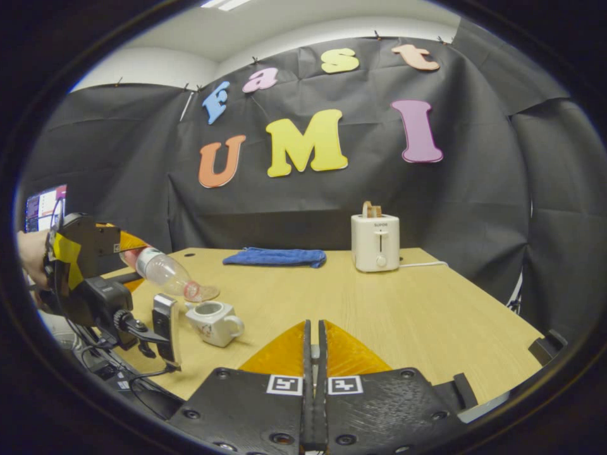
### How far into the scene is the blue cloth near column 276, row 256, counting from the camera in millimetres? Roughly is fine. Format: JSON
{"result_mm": 686}

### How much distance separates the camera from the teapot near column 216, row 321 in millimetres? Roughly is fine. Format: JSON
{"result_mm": 218}

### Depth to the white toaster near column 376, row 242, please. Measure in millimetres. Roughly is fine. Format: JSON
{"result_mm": 506}

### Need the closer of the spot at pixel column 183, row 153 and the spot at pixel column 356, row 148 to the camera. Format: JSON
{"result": "spot at pixel column 356, row 148"}

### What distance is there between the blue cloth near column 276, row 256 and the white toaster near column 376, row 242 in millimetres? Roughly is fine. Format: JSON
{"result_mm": 345}

